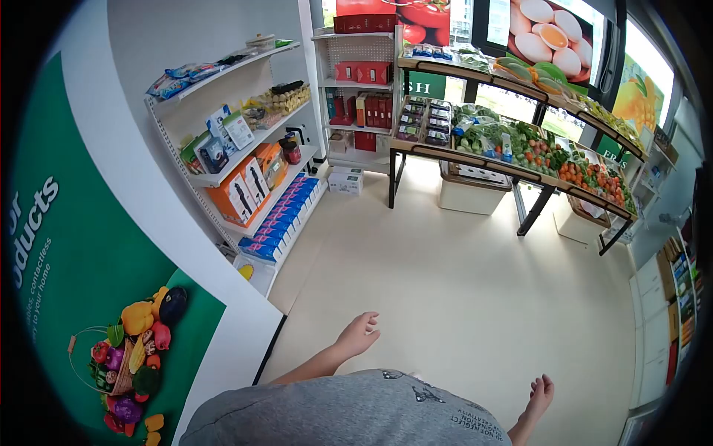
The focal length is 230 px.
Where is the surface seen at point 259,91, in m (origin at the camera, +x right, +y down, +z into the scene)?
(-0.680, -0.840, 1.237)

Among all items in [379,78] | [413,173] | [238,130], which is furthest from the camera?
[413,173]

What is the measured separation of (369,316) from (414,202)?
1.493 metres

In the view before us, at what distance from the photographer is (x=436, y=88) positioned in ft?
5.761

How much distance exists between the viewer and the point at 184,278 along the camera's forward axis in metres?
0.558

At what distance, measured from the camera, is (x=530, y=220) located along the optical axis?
1475mm

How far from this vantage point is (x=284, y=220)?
1485mm

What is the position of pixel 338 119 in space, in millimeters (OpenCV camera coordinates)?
(-219, -900, 1947)

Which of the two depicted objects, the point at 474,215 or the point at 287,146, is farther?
the point at 474,215

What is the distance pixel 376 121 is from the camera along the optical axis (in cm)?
179.1

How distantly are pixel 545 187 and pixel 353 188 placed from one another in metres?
1.533

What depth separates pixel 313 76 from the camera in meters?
1.614

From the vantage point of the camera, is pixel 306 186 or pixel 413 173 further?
pixel 413 173

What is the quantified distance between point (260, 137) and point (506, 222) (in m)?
1.878

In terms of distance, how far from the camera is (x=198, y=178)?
89.7cm

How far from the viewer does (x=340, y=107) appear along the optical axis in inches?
76.36

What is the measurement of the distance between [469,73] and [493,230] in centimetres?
119.2

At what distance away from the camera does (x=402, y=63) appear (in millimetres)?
1194

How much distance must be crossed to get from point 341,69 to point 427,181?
1.237 meters

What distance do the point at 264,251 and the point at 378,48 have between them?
175.0cm

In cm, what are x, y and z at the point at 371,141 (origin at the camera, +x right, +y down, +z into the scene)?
(8.2, -71.0, 204.0)

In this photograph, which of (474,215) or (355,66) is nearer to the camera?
(355,66)

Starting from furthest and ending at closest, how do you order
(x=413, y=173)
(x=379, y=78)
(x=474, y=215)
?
(x=413, y=173) > (x=474, y=215) > (x=379, y=78)
